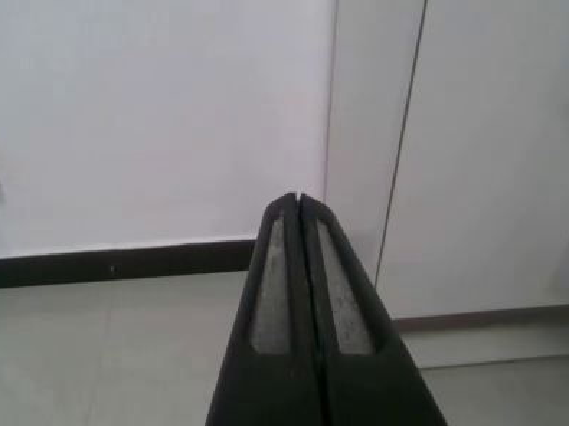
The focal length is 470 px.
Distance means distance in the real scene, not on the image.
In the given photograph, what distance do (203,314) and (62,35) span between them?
532 millimetres

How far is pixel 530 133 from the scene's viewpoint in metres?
0.57

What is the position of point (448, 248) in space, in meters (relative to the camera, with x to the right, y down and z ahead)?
(0.223, 0.049, 0.658)

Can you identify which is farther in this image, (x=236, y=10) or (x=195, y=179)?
(x=195, y=179)

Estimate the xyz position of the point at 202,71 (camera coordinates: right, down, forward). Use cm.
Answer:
(-13.5, -22.7, 75.5)

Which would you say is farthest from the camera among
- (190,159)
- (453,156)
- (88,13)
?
(190,159)

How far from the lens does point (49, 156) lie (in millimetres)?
785

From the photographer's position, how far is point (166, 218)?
888 mm

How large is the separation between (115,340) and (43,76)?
0.47 metres

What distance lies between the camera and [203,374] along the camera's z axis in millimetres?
795

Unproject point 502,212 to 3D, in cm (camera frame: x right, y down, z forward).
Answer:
(28.5, 0.0, 63.6)

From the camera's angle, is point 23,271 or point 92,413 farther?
point 23,271

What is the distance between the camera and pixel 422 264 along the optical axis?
665mm

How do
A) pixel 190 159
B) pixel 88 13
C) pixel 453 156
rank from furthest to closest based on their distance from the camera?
pixel 190 159 > pixel 88 13 > pixel 453 156

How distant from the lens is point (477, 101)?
531 mm

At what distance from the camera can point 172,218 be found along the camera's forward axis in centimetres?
89.0

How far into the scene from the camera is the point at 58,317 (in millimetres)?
863

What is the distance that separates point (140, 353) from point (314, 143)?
49.0 cm

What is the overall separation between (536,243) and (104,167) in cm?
70.0

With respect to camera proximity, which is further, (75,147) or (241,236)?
(241,236)

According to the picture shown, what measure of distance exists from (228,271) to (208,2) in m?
0.51

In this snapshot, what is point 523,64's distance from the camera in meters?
0.52

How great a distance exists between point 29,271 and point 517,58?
0.88 meters
